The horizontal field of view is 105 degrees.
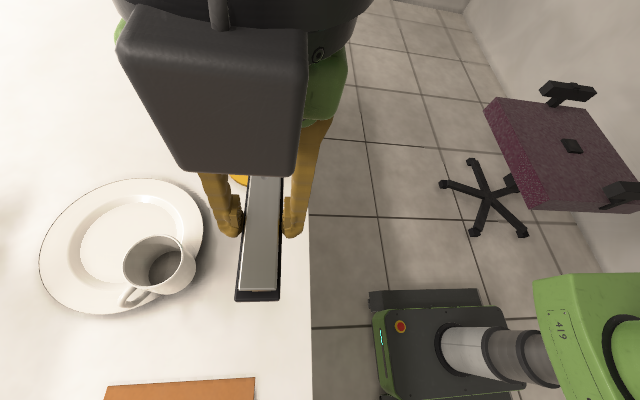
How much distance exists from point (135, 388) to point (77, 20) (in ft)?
3.429

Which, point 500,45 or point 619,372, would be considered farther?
point 500,45

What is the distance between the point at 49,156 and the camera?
564 millimetres

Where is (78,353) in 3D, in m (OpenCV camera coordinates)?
(-0.407, 0.259, 0.419)

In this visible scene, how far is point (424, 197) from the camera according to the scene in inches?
66.47

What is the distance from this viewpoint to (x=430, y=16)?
292.1 centimetres

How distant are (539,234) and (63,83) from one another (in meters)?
2.499

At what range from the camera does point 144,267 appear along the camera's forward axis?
0.455 meters

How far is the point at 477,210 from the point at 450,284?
604 millimetres

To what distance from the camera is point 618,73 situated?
163.7cm

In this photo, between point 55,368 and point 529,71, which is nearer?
point 55,368

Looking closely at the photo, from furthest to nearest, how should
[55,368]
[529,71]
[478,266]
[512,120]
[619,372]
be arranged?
[529,71] > [478,266] > [512,120] > [619,372] > [55,368]

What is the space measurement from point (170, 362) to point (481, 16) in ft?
12.848

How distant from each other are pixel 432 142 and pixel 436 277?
1.054 meters

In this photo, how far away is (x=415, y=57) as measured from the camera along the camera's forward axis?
2.462 metres

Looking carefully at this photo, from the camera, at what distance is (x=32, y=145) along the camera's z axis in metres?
0.568

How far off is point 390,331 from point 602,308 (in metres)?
0.674

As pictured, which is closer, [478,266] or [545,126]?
[545,126]

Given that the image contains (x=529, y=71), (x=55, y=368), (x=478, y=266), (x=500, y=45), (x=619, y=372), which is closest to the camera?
(x=55, y=368)

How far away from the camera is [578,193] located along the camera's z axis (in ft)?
3.588

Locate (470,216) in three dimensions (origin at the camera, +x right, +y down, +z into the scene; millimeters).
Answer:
(1019, 112, 1684)

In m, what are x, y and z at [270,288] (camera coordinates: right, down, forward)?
(-0.037, 0.065, 0.184)

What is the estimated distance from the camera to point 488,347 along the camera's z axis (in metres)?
0.816
